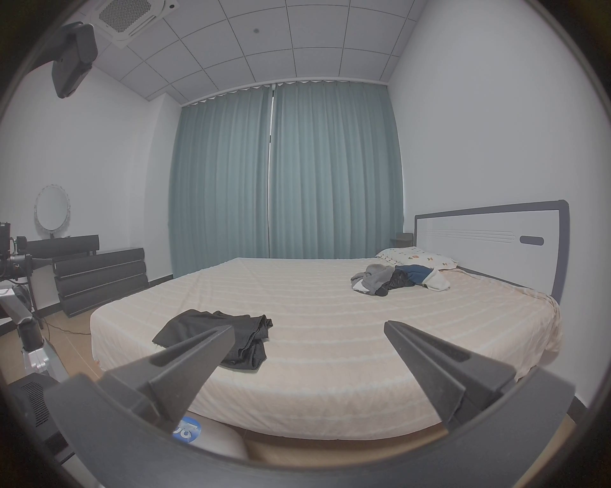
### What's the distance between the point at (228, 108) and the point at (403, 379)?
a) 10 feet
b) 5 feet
a

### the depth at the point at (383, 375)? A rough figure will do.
1 foot

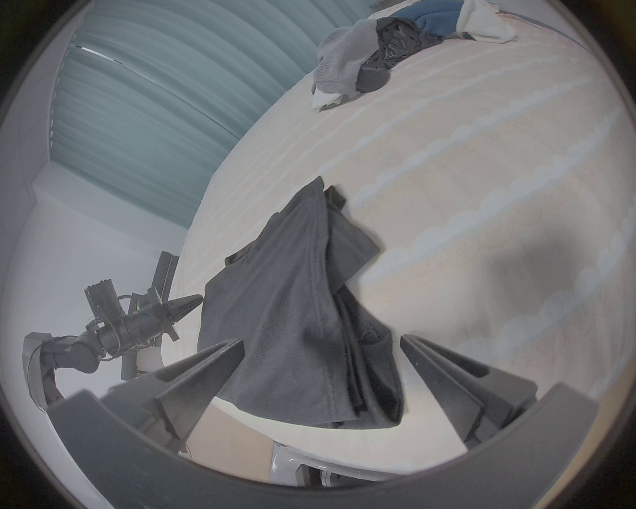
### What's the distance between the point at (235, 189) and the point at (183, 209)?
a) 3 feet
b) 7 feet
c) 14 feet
b

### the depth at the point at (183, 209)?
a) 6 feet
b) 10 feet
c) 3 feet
a

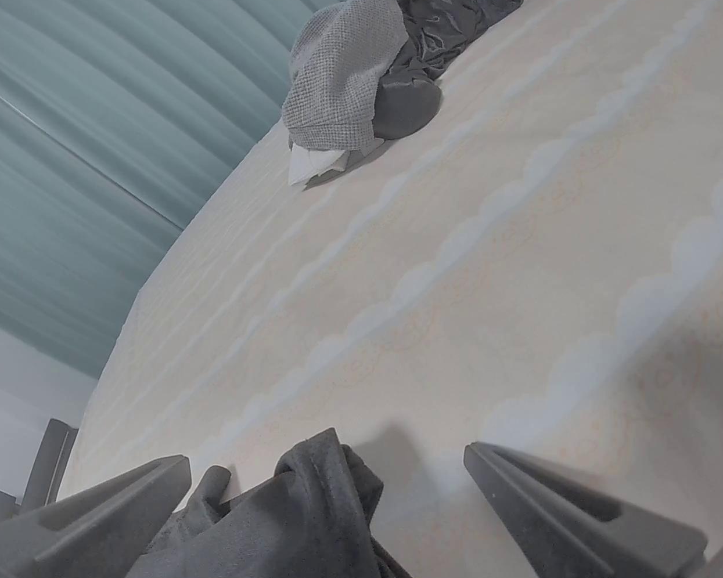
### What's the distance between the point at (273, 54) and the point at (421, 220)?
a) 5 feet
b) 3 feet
a

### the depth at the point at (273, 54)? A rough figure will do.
4 feet

